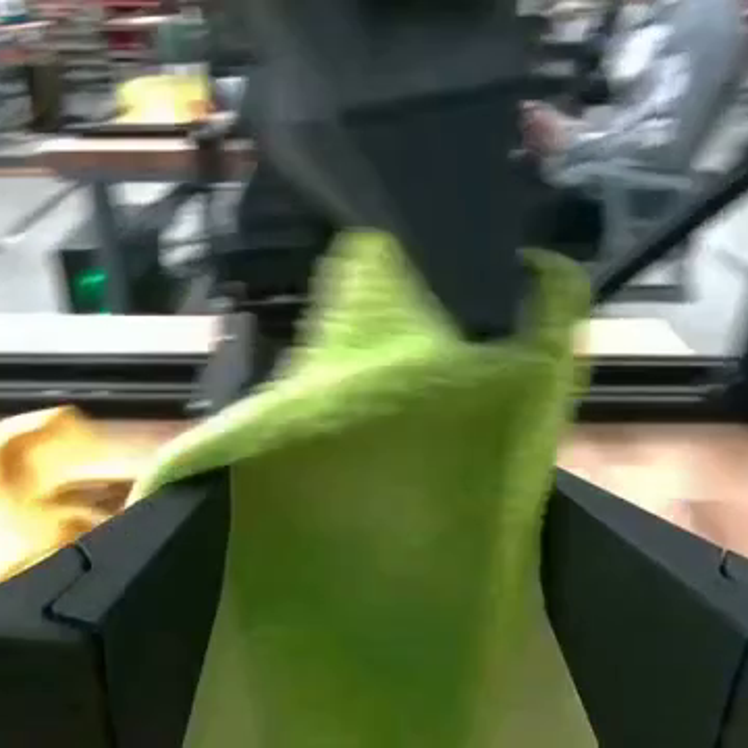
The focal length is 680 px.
In this image, how far are the gripper's fingertips from the green microfiber towel @ (381, 643)?
(1) 24 mm
(2) 72 mm
(3) 34 mm
(4) 49 mm
1
